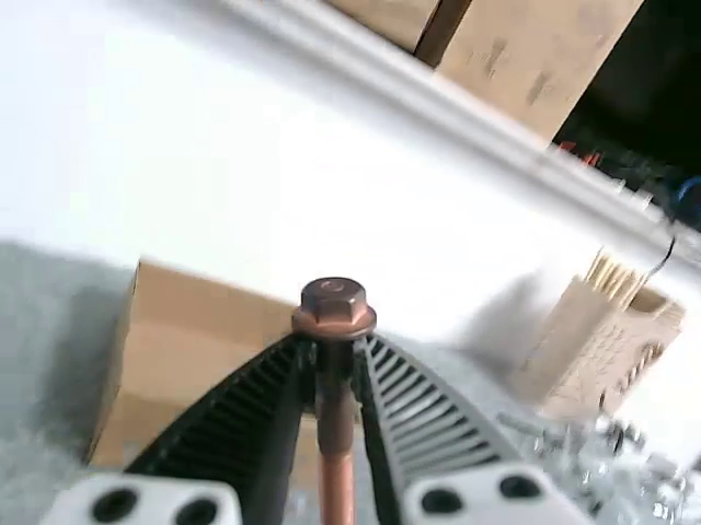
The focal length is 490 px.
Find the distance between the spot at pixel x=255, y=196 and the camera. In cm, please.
46.9 cm.
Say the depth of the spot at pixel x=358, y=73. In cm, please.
43.7 cm.
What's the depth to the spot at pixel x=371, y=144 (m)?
0.486 m.
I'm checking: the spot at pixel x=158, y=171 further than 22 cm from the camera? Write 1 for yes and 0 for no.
1
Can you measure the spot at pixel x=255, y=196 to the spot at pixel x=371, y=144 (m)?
0.124 m.
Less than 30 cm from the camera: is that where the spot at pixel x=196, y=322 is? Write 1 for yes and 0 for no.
0
